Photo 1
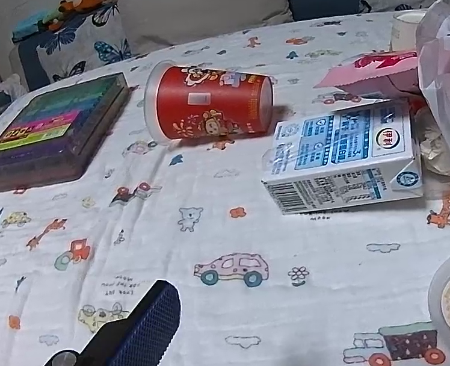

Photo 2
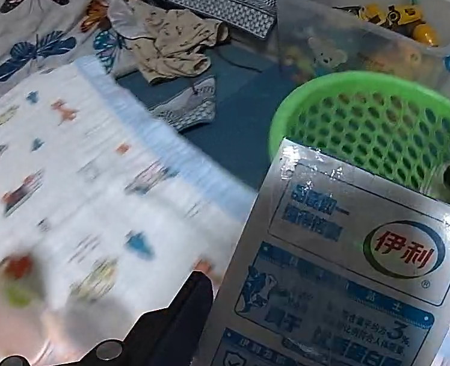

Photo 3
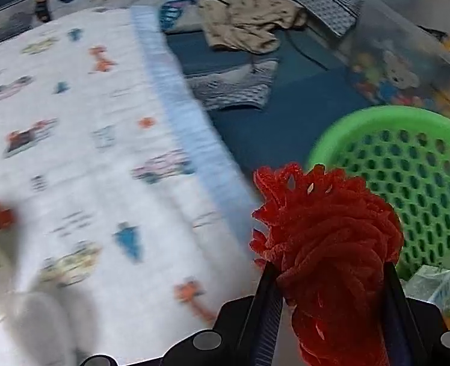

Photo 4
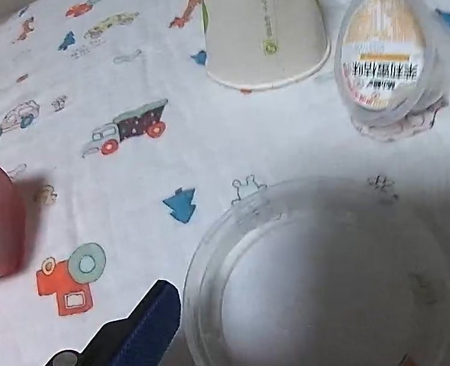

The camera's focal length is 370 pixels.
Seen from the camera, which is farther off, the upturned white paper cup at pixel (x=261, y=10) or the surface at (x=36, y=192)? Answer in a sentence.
The surface at (x=36, y=192) is farther.
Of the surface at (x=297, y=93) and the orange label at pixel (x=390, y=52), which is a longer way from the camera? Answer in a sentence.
The surface at (x=297, y=93), it's more distant.
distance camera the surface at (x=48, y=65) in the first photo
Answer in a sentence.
The camera is 1417 millimeters from the surface at (x=48, y=65) in the first photo.
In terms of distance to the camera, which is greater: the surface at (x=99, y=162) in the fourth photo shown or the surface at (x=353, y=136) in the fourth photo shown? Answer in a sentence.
The surface at (x=99, y=162) in the fourth photo shown is farther.
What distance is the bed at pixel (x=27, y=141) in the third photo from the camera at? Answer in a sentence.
I'd say 302 millimeters.
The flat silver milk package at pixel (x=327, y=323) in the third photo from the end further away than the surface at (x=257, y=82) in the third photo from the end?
No
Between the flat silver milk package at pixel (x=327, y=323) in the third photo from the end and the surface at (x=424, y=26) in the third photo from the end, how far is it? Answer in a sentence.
They're about 854 millimeters apart.
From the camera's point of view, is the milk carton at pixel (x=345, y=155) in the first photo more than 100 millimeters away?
Yes
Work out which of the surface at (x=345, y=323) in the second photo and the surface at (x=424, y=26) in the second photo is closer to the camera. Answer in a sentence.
The surface at (x=345, y=323) in the second photo is closer to the camera.
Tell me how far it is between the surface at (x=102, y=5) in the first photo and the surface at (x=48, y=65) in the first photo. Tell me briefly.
~333 millimeters
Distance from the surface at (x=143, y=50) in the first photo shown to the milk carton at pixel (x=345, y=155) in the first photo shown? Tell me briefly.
Somewhere around 1189 millimeters.
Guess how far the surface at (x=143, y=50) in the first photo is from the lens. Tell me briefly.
Close to 1263 millimeters.
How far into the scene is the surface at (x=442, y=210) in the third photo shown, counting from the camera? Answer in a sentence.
Its depth is about 383 millimeters.
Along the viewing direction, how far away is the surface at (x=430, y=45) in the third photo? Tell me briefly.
About 570 millimeters from the camera.
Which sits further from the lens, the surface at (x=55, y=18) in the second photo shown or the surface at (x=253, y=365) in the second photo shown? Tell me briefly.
Probably the surface at (x=55, y=18) in the second photo shown.
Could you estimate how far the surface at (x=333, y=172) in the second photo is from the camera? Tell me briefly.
Depth: 106 millimeters.
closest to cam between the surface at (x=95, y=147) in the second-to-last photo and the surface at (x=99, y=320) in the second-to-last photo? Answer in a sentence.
The nearer one is the surface at (x=99, y=320) in the second-to-last photo.
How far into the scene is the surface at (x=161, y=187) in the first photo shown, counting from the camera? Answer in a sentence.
The depth is 352 millimeters.
